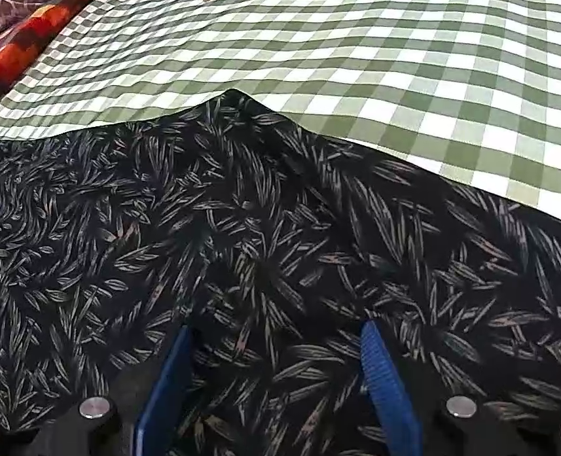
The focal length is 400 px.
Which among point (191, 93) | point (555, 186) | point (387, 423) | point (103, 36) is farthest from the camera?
point (103, 36)

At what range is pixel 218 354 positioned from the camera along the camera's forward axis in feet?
0.397

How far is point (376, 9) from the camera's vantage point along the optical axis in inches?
9.82

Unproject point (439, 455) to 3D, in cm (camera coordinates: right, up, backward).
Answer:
(3.0, -4.3, -6.3)

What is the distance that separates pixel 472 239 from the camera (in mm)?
112

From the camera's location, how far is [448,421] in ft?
0.225

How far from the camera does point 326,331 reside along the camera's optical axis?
0.378 ft

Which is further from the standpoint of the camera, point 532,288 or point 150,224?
point 150,224

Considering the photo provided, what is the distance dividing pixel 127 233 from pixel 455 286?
133mm

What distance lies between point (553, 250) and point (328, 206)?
0.078 metres

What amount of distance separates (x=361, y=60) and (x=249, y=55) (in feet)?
0.270

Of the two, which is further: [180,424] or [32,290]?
[32,290]

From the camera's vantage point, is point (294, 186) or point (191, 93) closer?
point (294, 186)

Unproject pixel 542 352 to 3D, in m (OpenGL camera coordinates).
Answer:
(0.072, -0.034, -0.089)

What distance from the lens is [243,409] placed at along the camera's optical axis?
108mm

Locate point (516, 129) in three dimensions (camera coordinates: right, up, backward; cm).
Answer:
(10.5, 4.4, -15.3)

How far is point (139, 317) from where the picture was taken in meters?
0.139

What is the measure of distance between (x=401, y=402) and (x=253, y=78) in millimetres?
204

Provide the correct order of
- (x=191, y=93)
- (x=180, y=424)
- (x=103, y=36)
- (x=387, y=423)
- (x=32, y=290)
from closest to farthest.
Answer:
(x=387, y=423) → (x=180, y=424) → (x=32, y=290) → (x=191, y=93) → (x=103, y=36)

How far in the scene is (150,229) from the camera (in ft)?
0.543

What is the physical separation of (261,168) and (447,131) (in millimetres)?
82

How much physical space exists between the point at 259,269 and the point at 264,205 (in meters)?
0.030

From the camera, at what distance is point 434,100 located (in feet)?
0.574
